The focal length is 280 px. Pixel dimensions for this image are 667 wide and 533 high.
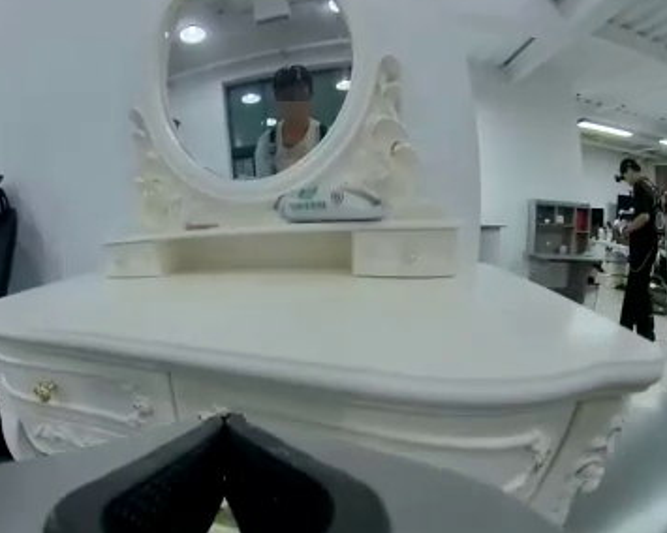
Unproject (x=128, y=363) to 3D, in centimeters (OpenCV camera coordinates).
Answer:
(-20.2, 10.1, 22.7)

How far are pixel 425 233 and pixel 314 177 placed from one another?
234mm

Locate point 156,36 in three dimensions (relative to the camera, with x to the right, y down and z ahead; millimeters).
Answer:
(-377, -585, 499)

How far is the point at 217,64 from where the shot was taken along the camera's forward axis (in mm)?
555

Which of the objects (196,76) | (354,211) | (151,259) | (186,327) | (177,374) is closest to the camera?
(177,374)

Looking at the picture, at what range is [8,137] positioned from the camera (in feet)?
1.746

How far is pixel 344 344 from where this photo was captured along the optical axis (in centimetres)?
25.7

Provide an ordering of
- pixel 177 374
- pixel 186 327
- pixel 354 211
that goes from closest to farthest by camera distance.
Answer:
pixel 177 374
pixel 186 327
pixel 354 211

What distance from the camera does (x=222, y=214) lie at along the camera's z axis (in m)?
0.573

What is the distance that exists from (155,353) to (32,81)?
110.1 centimetres

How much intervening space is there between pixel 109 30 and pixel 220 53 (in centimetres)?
35.6

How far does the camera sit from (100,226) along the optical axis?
0.603m

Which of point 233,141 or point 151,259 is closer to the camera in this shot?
point 151,259

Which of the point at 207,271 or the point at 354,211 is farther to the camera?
the point at 207,271

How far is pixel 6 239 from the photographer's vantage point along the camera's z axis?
0.494 m

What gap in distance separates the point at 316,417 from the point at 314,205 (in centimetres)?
32.4

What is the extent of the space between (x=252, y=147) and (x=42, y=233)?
786 mm

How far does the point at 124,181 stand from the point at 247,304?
54.3 centimetres

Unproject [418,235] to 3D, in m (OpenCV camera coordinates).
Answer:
(0.135, -0.049, 0.472)

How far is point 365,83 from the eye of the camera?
535mm

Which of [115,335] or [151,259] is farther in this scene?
[151,259]

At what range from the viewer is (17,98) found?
0.505 meters

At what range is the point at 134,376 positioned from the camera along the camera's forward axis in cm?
23.5
